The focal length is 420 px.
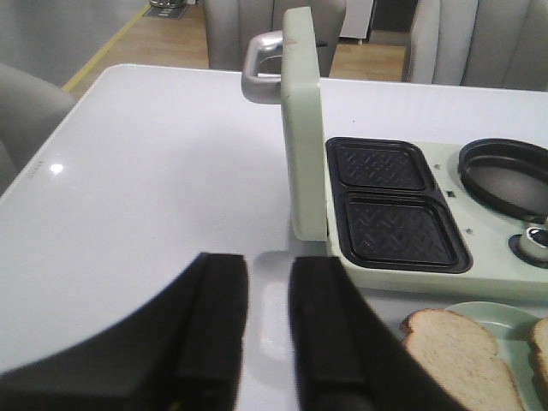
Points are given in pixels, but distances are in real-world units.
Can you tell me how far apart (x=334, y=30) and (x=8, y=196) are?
3.878ft

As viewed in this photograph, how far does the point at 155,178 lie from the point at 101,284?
19.4 cm

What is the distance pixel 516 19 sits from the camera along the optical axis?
50.30 inches

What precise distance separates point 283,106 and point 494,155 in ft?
1.356

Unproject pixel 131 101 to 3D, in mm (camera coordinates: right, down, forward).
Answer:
(-267, -159, 788)

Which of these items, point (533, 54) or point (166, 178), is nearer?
point (166, 178)

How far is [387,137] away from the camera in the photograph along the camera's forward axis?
737mm

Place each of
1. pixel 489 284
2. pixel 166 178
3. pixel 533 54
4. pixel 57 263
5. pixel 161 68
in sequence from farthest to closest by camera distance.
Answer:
pixel 533 54, pixel 161 68, pixel 166 178, pixel 57 263, pixel 489 284

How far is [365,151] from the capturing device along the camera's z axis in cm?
60.4

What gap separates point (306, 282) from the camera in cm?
10.0

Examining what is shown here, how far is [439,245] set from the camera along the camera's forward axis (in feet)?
1.513

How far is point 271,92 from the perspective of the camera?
367 mm

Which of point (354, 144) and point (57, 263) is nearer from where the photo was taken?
point (57, 263)

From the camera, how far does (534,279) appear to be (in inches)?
16.84

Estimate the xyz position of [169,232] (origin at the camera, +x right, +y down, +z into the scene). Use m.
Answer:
(-0.132, 0.057, 0.526)

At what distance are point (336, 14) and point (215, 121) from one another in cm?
86.6

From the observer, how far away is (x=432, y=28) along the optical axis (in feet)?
4.140

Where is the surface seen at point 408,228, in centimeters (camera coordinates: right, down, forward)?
(15.2, 4.8, 48.2)

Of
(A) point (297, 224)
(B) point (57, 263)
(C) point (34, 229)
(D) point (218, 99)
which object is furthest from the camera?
(D) point (218, 99)

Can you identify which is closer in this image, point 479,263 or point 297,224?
point 297,224

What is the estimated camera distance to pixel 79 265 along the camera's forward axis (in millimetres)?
476

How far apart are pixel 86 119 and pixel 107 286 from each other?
1.235ft

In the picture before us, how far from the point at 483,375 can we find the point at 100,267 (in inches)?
16.04
